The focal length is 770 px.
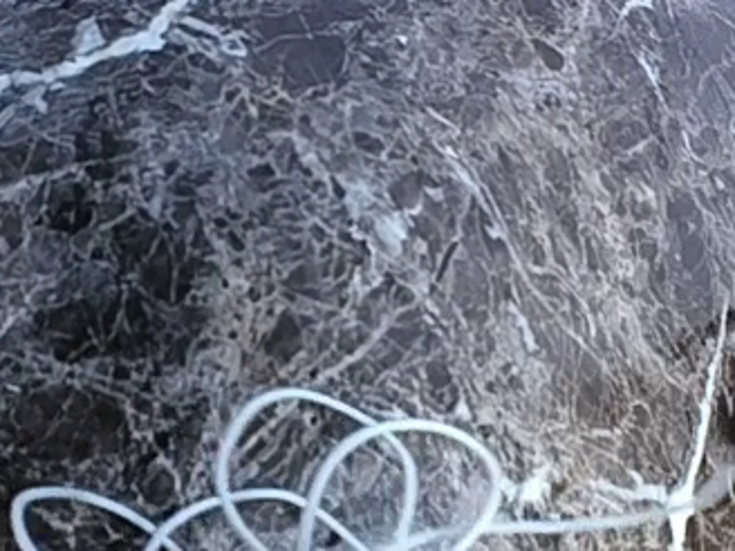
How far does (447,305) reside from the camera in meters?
0.211

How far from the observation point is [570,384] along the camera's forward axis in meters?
0.226

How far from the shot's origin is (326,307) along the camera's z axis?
189mm

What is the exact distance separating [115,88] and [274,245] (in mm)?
56

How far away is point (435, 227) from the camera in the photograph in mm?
221

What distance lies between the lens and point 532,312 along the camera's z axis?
228 millimetres

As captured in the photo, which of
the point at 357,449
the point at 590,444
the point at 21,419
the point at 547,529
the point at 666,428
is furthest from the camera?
the point at 666,428

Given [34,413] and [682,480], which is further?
[682,480]

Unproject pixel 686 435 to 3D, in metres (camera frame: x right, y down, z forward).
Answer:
(0.111, 0.056, 0.247)

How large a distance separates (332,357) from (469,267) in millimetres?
58

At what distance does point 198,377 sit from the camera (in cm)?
16.3

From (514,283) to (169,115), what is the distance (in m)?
0.112

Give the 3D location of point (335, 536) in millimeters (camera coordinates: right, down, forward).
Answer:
(-6, 58, 165)

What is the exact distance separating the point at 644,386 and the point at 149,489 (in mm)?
166

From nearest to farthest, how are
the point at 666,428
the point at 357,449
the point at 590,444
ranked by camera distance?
the point at 357,449
the point at 590,444
the point at 666,428

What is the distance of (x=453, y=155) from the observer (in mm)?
239

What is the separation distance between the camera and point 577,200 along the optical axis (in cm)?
26.5

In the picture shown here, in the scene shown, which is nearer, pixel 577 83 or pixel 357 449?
pixel 357 449

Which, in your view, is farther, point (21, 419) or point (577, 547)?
point (577, 547)

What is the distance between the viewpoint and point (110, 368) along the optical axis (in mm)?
153

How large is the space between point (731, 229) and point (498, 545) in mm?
208

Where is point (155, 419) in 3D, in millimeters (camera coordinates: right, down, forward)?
(-43, 31, 154)

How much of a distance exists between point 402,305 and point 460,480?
4.8cm
